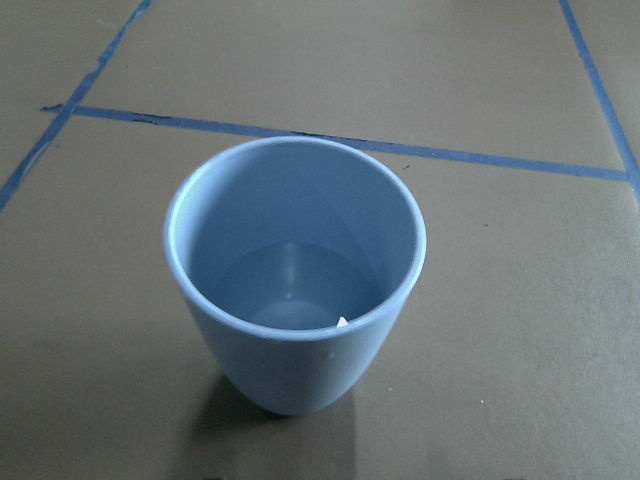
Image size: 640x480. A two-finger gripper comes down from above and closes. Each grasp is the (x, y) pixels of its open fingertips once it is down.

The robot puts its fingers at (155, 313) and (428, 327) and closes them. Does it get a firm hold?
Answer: Yes

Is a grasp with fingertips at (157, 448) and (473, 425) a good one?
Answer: No

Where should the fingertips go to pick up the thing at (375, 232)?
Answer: [[184, 318], [403, 321]]

